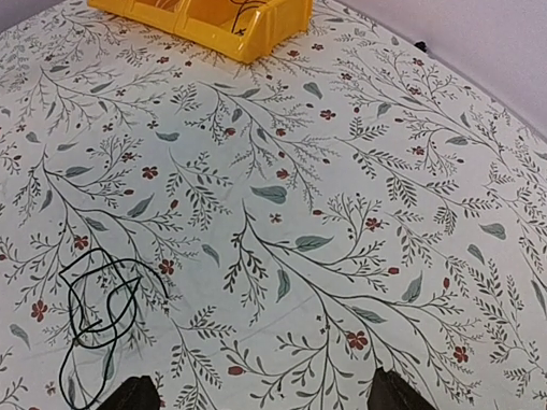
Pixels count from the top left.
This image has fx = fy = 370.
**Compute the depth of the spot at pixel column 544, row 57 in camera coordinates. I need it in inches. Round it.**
~14in

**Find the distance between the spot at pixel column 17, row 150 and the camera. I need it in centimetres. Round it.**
~36cm

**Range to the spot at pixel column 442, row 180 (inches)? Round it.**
~14in

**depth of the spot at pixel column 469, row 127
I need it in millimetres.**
~399mm

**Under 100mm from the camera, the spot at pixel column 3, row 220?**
Nope

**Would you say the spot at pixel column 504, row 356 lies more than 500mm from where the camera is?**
Nope

